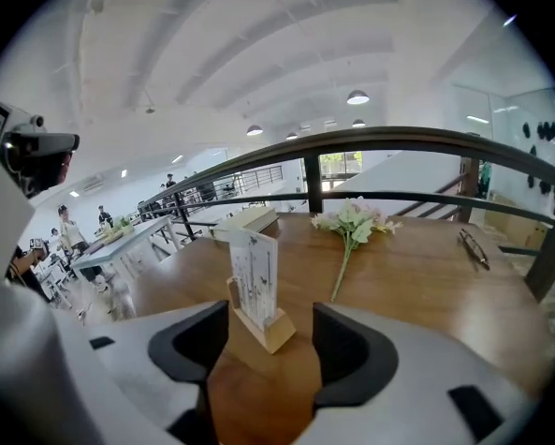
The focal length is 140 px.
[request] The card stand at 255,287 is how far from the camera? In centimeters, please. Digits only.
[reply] 15.4
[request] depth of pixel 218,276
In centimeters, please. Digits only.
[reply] 29.0
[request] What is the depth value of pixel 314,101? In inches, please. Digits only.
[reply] 163.1
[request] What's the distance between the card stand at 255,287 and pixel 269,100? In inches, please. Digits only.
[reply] 224.5
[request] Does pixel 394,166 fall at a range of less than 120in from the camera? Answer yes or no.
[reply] yes
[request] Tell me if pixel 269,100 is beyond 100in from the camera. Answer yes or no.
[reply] yes
